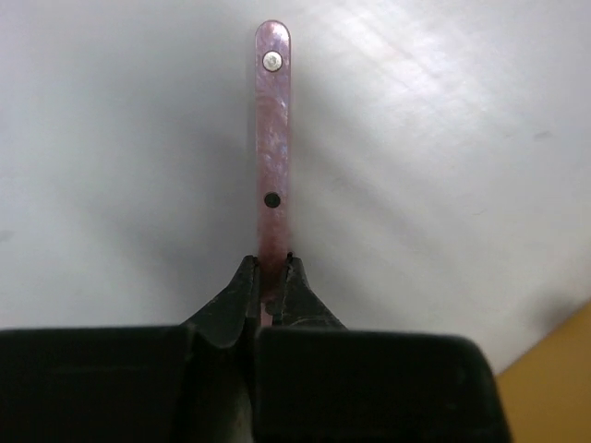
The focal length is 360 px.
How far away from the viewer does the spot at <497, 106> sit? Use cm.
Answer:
12.5 cm.
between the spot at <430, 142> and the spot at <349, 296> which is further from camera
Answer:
The spot at <349, 296>.
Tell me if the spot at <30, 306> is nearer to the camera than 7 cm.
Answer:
No.
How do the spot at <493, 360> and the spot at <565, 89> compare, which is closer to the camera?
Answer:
The spot at <565, 89>.
